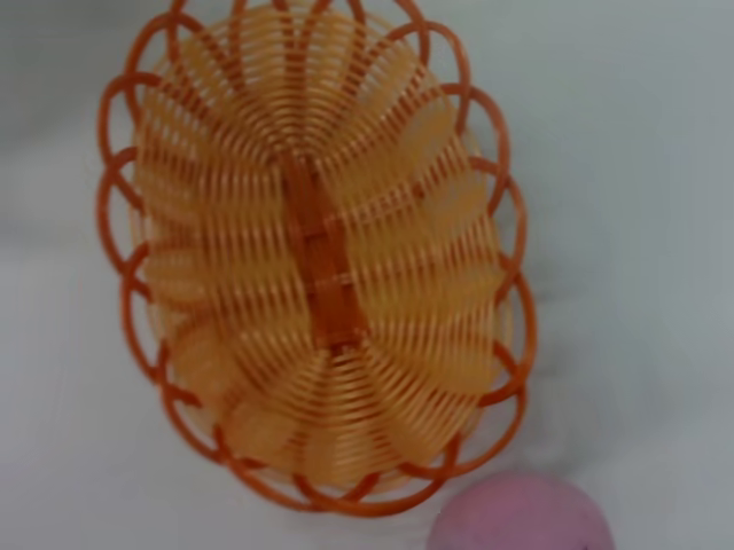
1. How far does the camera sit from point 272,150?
24.8 cm
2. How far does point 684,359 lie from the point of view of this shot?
24.6 cm
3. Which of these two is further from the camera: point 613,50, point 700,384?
point 613,50
